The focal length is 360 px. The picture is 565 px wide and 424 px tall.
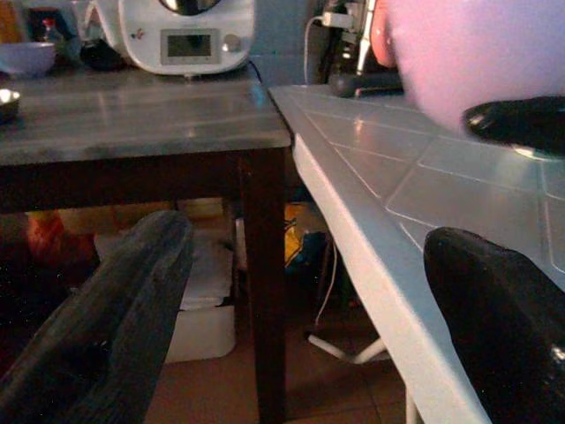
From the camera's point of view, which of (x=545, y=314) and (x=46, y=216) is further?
(x=46, y=216)

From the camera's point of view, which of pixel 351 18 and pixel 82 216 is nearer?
pixel 351 18

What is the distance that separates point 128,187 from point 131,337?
422mm

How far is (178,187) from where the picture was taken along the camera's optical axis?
18.07 inches

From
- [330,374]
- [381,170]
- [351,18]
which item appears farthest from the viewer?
[330,374]

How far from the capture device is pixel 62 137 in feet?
1.408

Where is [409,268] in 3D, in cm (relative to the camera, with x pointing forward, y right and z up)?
(21.2, 7.3, -3.3)

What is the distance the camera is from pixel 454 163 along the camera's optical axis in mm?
346

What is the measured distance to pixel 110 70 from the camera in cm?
85.3

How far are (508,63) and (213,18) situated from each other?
2.351ft

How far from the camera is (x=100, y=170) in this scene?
0.421 metres

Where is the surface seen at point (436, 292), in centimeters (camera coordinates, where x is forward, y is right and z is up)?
(9.4, 4.0, -2.1)

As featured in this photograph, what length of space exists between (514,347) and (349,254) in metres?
0.195

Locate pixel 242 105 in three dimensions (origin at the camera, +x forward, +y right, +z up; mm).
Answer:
(550, -68, 166)

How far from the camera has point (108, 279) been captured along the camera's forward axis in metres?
0.067

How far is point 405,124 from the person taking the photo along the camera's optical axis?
0.463m

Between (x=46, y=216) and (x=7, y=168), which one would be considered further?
(x=46, y=216)

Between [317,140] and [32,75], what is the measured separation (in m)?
0.738

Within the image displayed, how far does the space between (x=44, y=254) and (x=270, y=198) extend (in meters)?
0.853

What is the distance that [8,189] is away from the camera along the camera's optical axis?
416mm

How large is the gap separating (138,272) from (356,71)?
2.542 feet

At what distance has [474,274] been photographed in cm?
7.8

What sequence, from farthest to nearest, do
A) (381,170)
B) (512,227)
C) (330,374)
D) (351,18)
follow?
1. (330,374)
2. (351,18)
3. (381,170)
4. (512,227)
